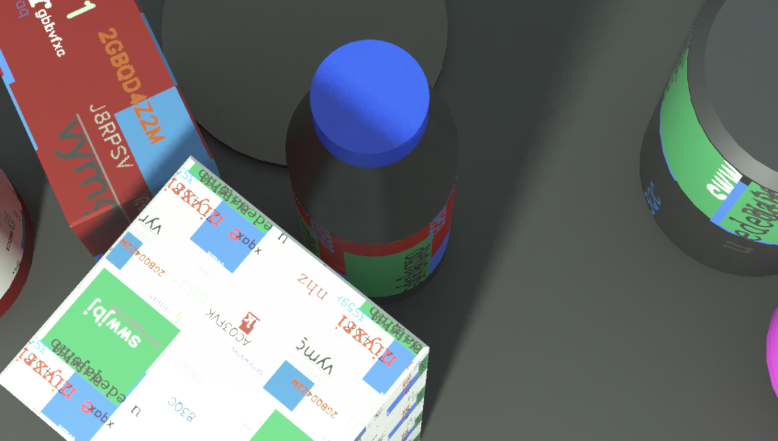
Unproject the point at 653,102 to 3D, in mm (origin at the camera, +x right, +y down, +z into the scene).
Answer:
(90, -40, 605)

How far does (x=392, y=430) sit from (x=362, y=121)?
0.08m

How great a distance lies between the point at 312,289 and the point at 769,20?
17.4 centimetres

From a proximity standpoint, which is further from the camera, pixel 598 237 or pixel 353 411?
pixel 598 237

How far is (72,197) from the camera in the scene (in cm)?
42.6

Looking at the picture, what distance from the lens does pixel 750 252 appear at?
55.3 cm

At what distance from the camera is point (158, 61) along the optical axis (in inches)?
17.07

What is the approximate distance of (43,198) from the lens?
59.8 centimetres

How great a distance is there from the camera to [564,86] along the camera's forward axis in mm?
606

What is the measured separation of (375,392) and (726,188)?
162mm

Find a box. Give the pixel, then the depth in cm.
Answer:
(97, 108), 43.1 cm

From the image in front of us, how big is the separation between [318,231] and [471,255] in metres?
0.10

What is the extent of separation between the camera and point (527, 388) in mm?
582

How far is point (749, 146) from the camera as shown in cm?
48.7

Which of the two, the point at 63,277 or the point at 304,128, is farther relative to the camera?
the point at 63,277

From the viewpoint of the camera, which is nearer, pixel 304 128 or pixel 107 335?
pixel 107 335

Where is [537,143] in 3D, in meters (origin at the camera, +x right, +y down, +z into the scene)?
(0.050, -0.026, 0.601)

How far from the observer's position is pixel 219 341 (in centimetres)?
39.3
